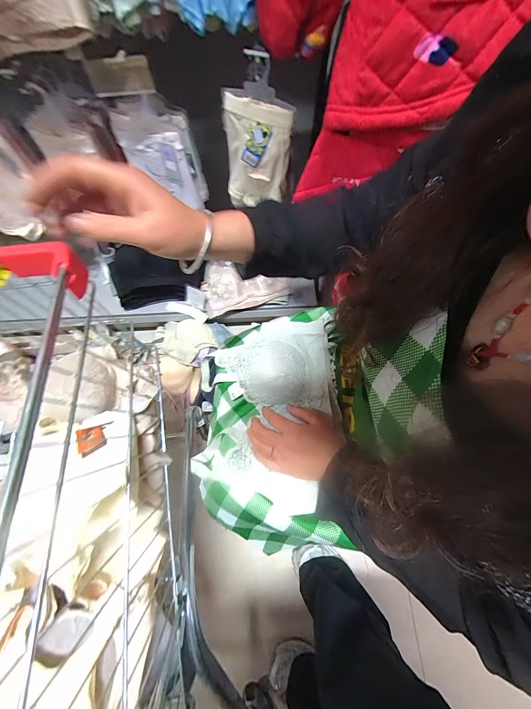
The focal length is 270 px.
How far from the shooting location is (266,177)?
23.94 inches

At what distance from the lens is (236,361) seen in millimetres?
469

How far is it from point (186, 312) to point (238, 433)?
62.0cm

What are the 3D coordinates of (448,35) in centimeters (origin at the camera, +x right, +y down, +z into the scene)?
(18.7, -32.4, 27.2)

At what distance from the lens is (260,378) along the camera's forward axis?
42.2cm

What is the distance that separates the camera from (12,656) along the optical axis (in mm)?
304

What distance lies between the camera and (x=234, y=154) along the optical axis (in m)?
0.60

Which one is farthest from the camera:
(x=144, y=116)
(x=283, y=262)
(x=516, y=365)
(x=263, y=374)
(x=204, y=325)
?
(x=204, y=325)

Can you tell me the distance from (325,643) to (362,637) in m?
0.07

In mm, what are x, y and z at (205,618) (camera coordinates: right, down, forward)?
(-165, 717, 728)

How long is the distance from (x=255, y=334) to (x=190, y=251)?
25.6cm

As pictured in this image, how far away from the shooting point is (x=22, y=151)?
1.954 feet

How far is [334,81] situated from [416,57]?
0.09 meters

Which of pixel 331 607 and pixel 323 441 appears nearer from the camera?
pixel 323 441

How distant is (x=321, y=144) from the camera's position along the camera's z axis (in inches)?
16.45

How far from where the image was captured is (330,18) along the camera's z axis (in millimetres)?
308

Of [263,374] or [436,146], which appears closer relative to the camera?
[436,146]

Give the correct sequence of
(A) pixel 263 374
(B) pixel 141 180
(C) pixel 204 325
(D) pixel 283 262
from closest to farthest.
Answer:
(B) pixel 141 180 → (D) pixel 283 262 → (A) pixel 263 374 → (C) pixel 204 325

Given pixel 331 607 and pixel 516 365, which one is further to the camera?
pixel 331 607

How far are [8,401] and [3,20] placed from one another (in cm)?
51.4

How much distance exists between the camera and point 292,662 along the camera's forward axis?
631mm

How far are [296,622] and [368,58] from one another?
111.3cm

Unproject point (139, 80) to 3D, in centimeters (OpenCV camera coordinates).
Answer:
(-21.5, -46.9, 45.7)
